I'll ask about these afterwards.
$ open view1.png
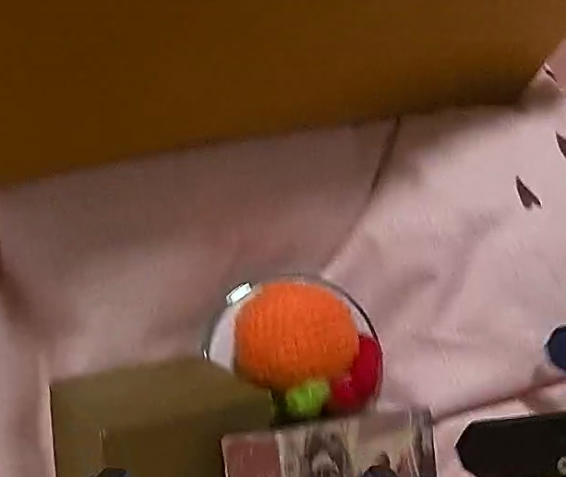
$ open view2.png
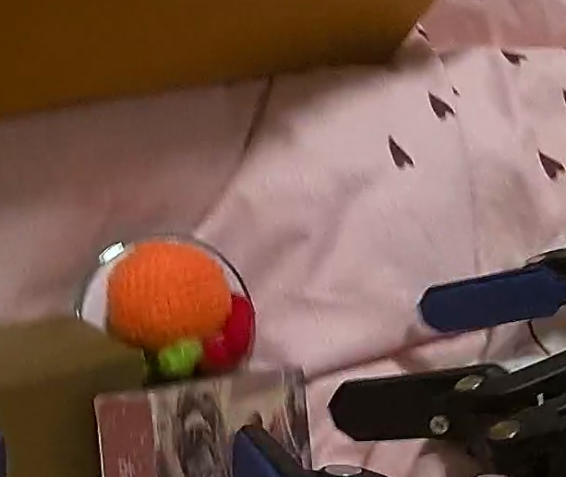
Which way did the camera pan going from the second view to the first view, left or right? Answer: left
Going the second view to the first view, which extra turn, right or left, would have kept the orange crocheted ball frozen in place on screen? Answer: right
